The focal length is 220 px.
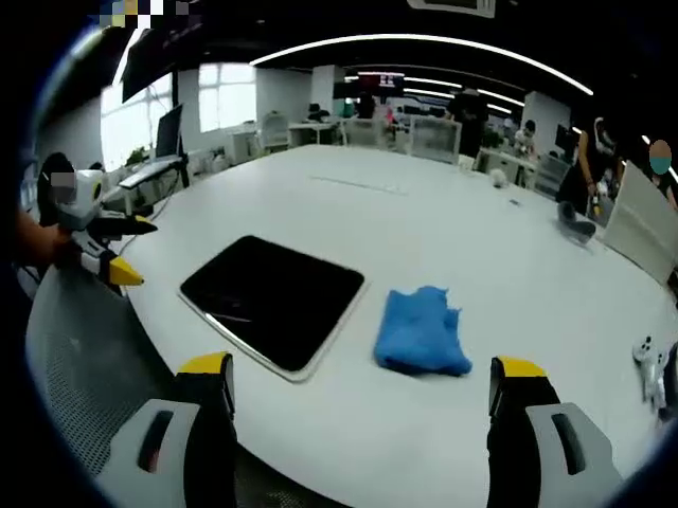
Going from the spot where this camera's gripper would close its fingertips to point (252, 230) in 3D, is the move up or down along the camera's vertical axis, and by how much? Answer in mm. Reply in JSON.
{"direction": "up", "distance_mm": 108}

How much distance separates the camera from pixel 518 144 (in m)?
2.685

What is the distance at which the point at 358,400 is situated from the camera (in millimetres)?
164

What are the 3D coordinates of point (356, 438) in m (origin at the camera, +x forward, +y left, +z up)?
(0.135, -0.004, -0.143)

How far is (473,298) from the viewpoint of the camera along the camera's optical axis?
0.261 metres

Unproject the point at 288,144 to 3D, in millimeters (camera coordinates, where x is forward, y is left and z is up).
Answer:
(3217, 1029, 1870)

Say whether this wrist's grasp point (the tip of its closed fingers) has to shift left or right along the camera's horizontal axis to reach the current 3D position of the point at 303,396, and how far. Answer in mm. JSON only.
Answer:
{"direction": "left", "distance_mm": 53}

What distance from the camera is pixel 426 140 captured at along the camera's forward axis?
169.6 centimetres

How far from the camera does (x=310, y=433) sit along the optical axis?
0.137m

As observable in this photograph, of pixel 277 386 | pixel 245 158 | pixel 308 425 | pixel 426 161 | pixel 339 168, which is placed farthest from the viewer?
pixel 245 158

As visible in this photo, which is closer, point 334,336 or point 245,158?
point 334,336

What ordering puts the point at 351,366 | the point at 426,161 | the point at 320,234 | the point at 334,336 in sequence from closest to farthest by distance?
the point at 351,366
the point at 334,336
the point at 320,234
the point at 426,161

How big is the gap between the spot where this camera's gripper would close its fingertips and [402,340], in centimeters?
7.8

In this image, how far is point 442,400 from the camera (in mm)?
159

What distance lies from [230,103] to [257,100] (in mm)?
822

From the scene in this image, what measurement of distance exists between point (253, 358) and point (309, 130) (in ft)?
13.939

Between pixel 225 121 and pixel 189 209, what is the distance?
5.188 metres

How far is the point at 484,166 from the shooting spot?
2422 millimetres

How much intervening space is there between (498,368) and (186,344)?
27.9cm

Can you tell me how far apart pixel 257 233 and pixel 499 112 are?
5.833 metres

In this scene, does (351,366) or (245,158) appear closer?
(351,366)

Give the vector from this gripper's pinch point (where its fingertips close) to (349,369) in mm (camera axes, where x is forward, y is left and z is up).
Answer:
(60, 14, -47)

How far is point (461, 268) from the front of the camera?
0.313m

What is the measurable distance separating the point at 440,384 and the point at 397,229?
284 millimetres

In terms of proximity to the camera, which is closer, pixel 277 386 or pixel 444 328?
pixel 277 386

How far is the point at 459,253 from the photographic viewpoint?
344 millimetres

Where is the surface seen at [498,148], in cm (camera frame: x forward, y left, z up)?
(239.9, -209.4, 157.0)
